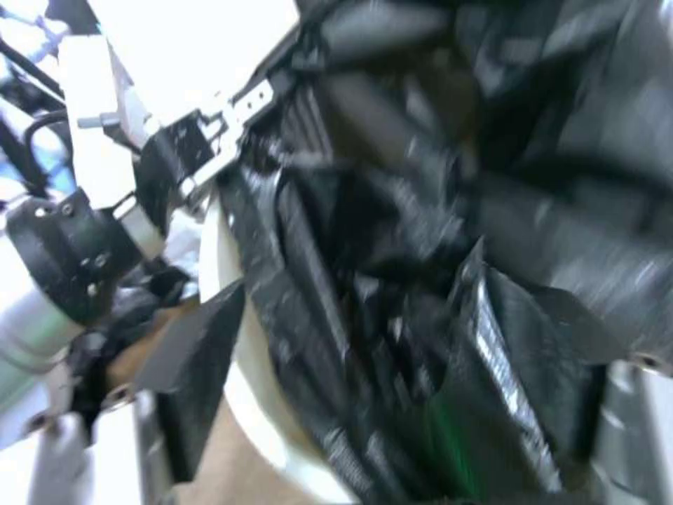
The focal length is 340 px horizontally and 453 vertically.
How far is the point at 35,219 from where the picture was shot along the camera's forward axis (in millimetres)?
187

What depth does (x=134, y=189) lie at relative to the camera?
8.23 inches

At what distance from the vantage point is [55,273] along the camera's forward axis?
0.189 m

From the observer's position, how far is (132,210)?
0.208 m

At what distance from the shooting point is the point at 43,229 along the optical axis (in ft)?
0.617

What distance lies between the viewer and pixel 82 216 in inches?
7.84

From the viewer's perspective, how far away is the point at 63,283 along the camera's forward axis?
192 mm

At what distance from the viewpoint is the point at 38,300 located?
188mm
